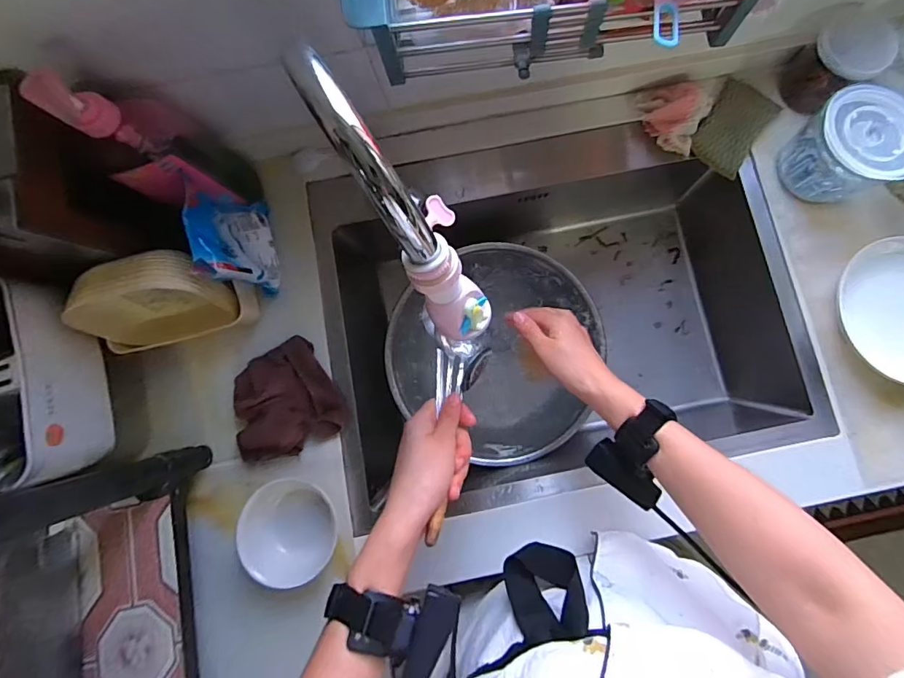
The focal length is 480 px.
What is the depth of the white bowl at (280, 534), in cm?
54.1
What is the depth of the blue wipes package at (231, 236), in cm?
55.3
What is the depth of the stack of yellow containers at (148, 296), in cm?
54.2
